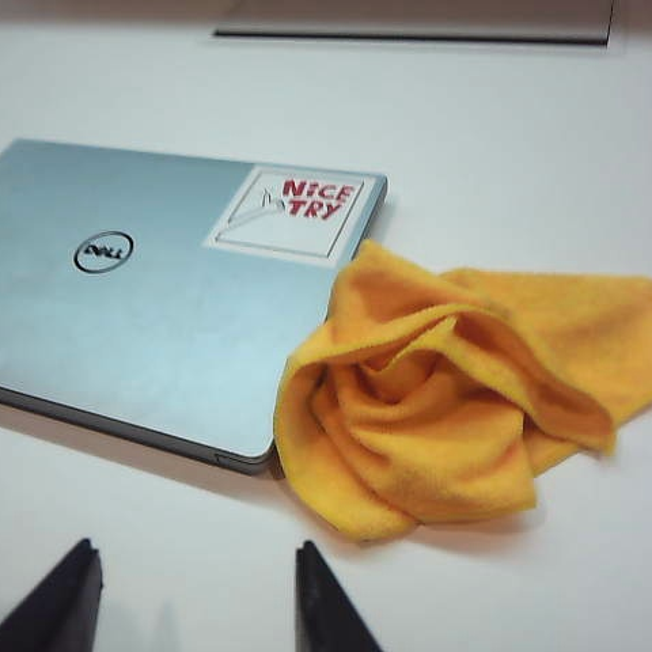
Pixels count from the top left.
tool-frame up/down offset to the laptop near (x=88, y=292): down by 0.10 metres
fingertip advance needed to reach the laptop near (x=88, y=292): 0.27 metres
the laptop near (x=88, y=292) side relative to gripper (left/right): left
